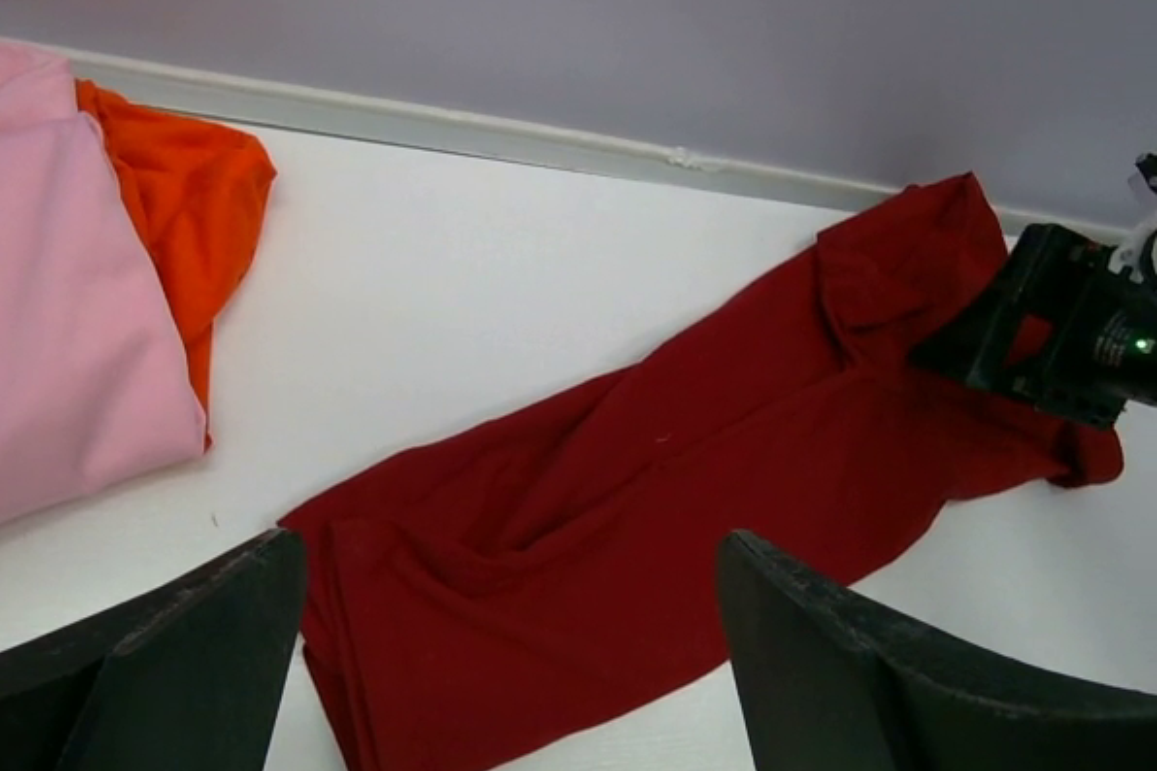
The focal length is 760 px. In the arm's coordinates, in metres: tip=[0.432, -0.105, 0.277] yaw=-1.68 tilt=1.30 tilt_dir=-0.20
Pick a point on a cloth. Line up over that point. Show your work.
Cloth: pixel (55, 397)
Where the gripper would land: (367, 678)
Error right in the picture ≈ -0.146 m
Error up in the picture ≈ 0.106 m
Picture right, in the arm's axes = (cos(yaw), sin(yaw)) = (cos(-1.68), sin(-1.68)) = (-0.109, -0.994)
Picture up, in the arm's axes = (-sin(yaw), cos(yaw)) = (0.994, -0.109)
Move = error right × picture right + error up × picture up = -0.146 × (-0.109, -0.994) + 0.106 × (0.994, -0.109) = (0.121, 0.134) m
Goal = tip + move = (0.432, -0.105) + (0.121, 0.134) = (0.553, 0.029) m
Distance to move = √(0.121² + 0.134²) = 0.181 m
Lined up to begin with (within 0.02 m)? 0.181 ≥ 0.02, so no
